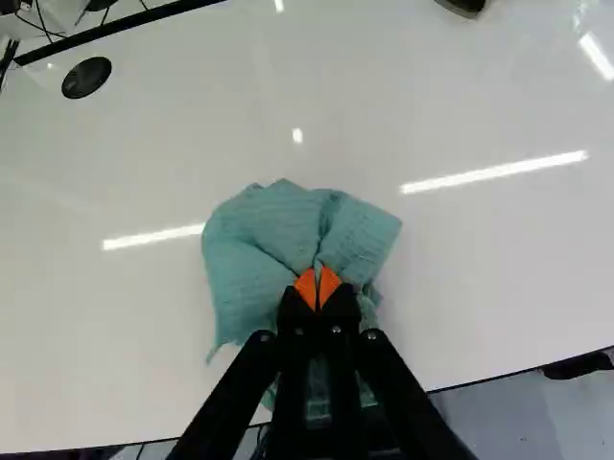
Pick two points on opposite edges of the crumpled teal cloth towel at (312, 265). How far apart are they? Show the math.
Physical size ≈ 14.0 cm
Opposite edges: (207, 271), (384, 262)
Size in pixels = √((384 − 207)² + (271 − 262)²) = 177 px
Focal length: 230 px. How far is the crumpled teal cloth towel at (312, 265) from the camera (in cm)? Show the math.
Depth = focal length × physical size ÷ size in pixels = 230 × 14.0 ÷ 177 = 18.2 cm
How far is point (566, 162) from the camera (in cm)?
22.4
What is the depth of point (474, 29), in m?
0.290
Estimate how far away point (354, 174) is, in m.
0.245
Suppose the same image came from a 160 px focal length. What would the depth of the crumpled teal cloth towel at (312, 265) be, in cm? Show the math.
Depth = focal length × physical size ÷ size in pixels = 160 × 14.0 ÷ 177 = 12.7 cm
